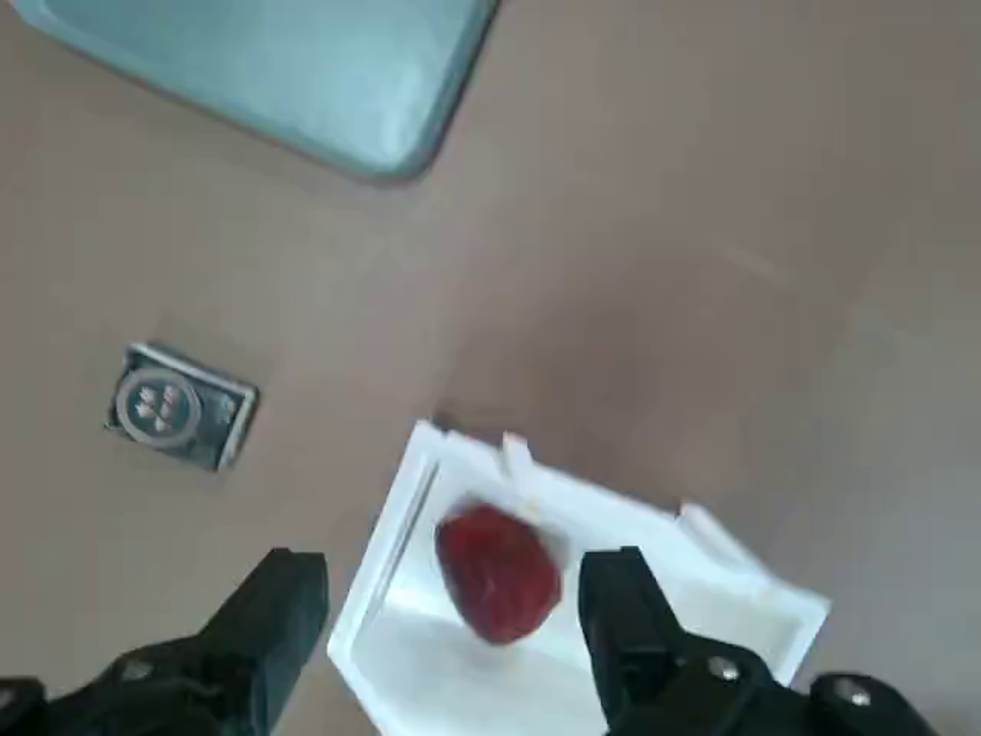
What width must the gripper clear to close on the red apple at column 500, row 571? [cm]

roughly 6.3 cm

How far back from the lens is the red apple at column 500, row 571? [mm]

Estimated at 336 mm.

